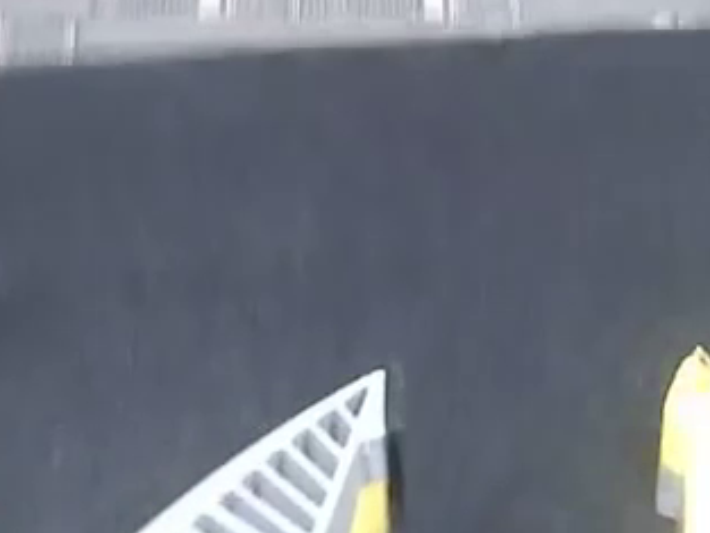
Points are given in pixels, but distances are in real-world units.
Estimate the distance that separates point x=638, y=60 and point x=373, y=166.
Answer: Around 9.1 centimetres
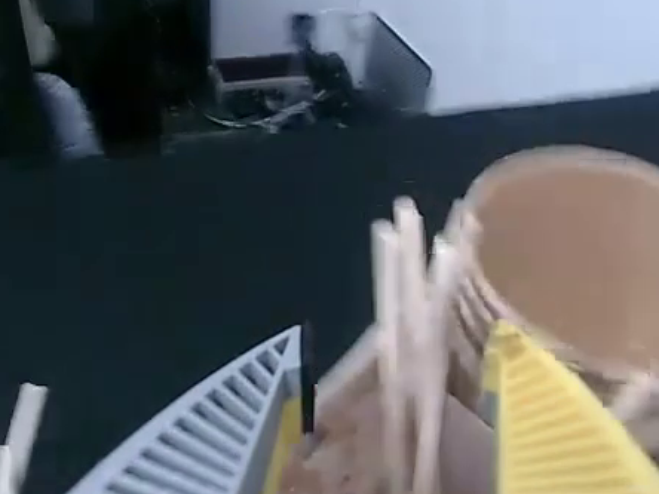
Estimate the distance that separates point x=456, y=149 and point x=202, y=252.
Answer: Around 21.9 centimetres
